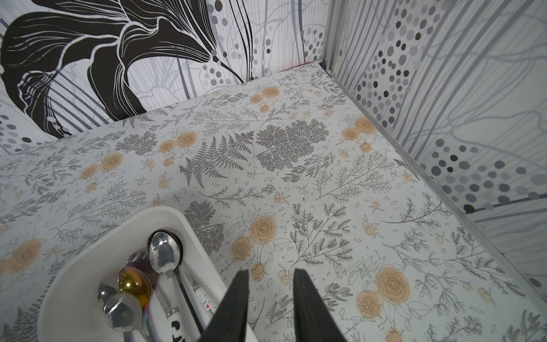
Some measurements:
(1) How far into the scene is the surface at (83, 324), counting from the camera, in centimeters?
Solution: Close to 21.7 centimeters.
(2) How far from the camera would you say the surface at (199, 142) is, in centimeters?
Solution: The camera is 38.3 centimeters from the surface at (199, 142).
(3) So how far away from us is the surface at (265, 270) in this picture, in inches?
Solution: 10.3 inches.
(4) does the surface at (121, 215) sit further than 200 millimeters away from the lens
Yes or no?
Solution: yes
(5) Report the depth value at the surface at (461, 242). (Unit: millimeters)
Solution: Its depth is about 265 millimeters.
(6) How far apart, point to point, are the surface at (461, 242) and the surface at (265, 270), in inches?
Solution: That's roughly 10.8 inches.
